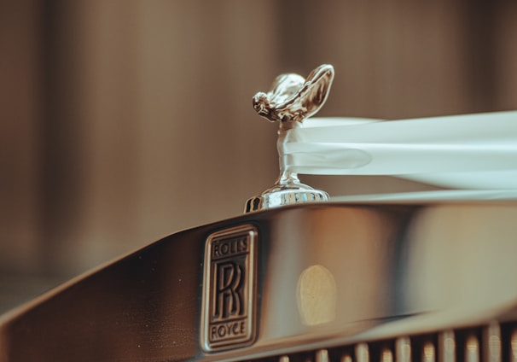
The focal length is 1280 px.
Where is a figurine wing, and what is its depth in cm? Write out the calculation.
Location: (308, 96)
Edges: (283, 121), (333, 67)
Apparent size = sqrt((333 - 283)**2 + (121 - 67)**2) = 74 px
Real size ~ 5.1 cm
Depth = focal length * real size / apparent size = 1280 * 5.1 / 74 = 88.2 cm
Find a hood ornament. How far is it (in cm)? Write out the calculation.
Location: (291, 115)
Edges: (279, 206), (299, 76)
Apparent size = sqrt((299 - 279)**2 + (206 - 76)**2) = 132 px
Real size ~ 9.2 cm
Depth = focal length * real size / apparent size = 1280 * 9.2 / 132 = 89.2 cm
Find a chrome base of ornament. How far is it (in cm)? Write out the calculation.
Location: (285, 196)
Edges: (246, 202), (324, 191)
Apparent size = sqrt((324 - 246)**2 + (202 - 191)**2) = 79 px
Real size ~ 5.5 cm
Depth = focal length * real size / apparent size = 1280 * 5.5 / 79 = 89.1 cm
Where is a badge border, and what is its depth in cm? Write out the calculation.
Location: (249, 295)
Edges: (223, 348), (239, 225)
Apparent size = sqrt((239 - 223)**2 + (348 - 225)**2) = 124 px
Real size ~ 7.7 cm
Depth = focal length * real size / apparent size = 1280 * 7.7 / 124 = 79.5 cm
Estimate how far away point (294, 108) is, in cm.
89.6
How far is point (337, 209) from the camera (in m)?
0.77
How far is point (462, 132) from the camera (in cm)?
89.5
